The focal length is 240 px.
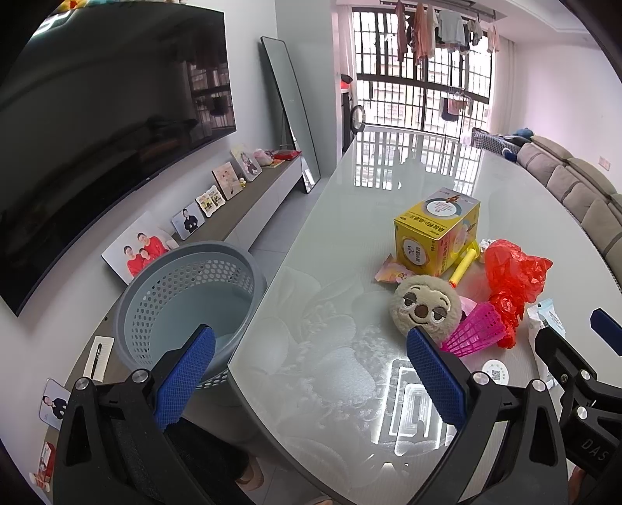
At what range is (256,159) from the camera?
1.536 m

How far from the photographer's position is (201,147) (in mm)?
1013

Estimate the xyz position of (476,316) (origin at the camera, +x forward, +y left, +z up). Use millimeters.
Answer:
(183, -156, -53)

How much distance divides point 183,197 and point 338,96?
1810mm

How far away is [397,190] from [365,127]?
349.7 cm

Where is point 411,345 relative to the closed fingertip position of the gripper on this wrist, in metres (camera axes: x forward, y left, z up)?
(-0.026, -0.049, -0.007)

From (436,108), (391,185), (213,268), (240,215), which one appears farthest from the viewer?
(436,108)

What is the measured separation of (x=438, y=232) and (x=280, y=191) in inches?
56.43

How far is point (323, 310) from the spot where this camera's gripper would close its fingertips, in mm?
137

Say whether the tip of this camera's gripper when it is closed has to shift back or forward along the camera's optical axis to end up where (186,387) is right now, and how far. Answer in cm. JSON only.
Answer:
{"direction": "back", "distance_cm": 5.6}

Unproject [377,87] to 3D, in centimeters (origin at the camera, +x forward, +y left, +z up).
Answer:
(294.7, -104.6, 271.6)

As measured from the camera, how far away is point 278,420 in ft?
0.574

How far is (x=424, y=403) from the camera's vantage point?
172 mm

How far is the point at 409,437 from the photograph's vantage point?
0.495ft

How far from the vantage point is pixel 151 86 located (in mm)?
592

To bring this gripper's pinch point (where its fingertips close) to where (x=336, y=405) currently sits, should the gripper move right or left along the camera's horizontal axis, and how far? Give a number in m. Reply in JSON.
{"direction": "right", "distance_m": 0.022}

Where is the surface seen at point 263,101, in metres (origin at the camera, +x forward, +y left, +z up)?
(1.604, 0.391, 1.288)

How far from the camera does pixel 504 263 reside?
0.683 ft

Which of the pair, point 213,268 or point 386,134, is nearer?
point 213,268

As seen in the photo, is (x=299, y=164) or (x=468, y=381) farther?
(x=299, y=164)

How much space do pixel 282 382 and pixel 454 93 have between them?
378.2cm

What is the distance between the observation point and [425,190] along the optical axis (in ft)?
1.592

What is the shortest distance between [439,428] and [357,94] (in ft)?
12.815

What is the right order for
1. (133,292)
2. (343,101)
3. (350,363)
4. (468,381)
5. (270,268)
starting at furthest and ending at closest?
(343,101)
(270,268)
(133,292)
(350,363)
(468,381)

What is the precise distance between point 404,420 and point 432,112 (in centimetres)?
416.5

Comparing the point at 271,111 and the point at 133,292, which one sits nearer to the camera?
the point at 133,292

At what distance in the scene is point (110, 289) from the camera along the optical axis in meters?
0.697
